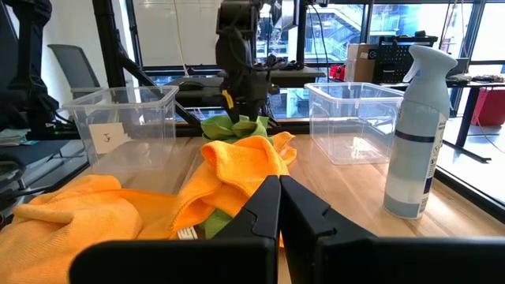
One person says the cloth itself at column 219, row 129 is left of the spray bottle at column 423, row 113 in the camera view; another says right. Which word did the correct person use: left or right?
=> Left
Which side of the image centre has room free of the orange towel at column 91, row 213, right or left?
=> Right
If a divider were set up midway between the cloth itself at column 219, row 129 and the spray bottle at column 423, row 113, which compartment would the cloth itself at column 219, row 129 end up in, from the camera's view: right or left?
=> Left
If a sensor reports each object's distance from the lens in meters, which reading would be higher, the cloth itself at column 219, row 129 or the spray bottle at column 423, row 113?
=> The cloth itself
